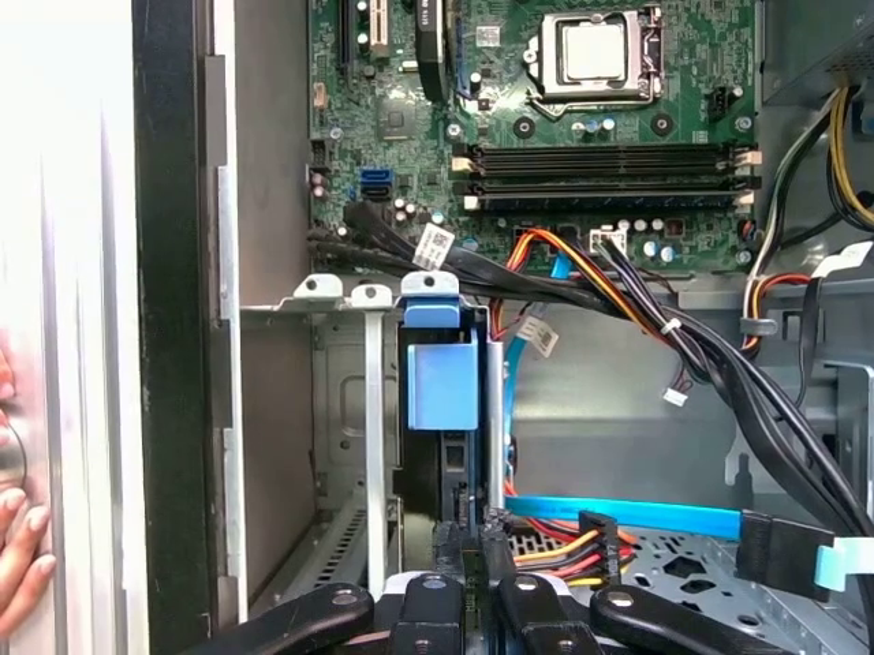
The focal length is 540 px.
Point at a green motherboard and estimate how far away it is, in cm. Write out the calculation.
Position in the image: (372, 115)
Edge pixels: (310, 137), (754, 137)
Size in the image = 754 - 310 = 444 px
Physical size ≈ 24.3 cm
Distance = focal length × physical size / size in the image = 540 × 24.3 / 444 = 29.6 cm
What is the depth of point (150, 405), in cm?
15.2
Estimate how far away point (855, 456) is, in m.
0.28
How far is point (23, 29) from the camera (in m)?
0.33
